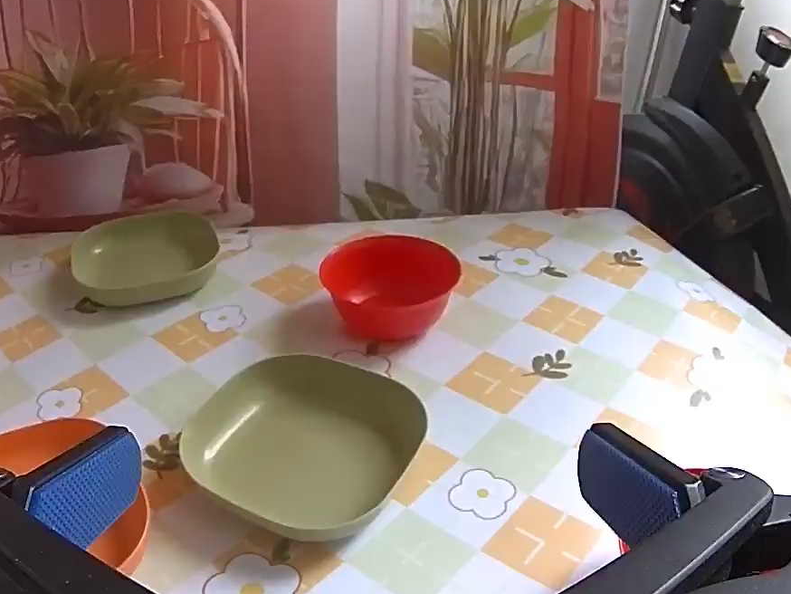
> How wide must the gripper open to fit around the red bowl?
Probably around 10.8cm.
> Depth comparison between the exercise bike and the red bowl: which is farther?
It would be the exercise bike.
